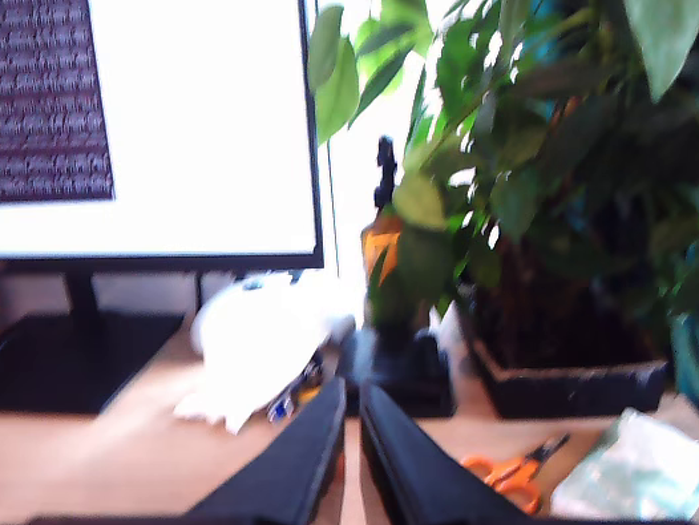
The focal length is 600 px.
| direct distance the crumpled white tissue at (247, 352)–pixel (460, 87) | 290 millimeters |
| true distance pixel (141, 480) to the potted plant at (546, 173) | 330 millimeters |
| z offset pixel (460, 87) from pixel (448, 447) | 111 millimeters |
